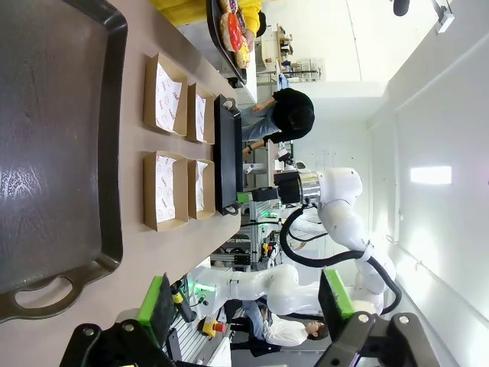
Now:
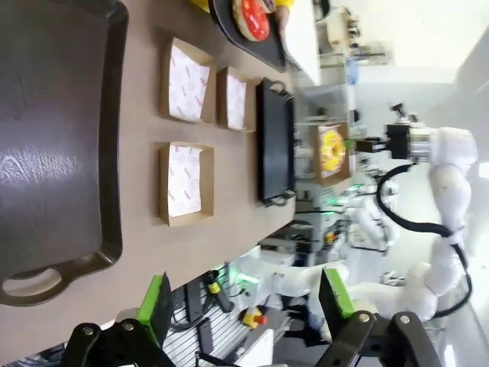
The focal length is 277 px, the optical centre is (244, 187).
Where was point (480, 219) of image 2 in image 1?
[412, 221]
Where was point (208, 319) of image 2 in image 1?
[174, 329]
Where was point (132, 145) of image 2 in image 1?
[123, 153]
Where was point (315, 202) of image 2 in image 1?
[251, 215]
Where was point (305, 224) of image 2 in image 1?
[240, 238]
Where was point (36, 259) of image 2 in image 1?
[44, 267]
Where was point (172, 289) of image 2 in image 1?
hidden
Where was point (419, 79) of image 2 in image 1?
[348, 95]
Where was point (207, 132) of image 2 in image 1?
[179, 144]
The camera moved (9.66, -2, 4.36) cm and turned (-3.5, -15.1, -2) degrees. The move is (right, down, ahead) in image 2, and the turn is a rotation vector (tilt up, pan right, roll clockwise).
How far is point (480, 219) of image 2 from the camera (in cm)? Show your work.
Same point in image 1: (412, 221)
Lens distortion: too large to triangulate
Depth by eye ≈ 252.9 cm
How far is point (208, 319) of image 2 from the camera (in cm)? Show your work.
Same point in image 1: (174, 329)
Lens distortion: too large to triangulate
Depth by eye ≈ 82.6 cm
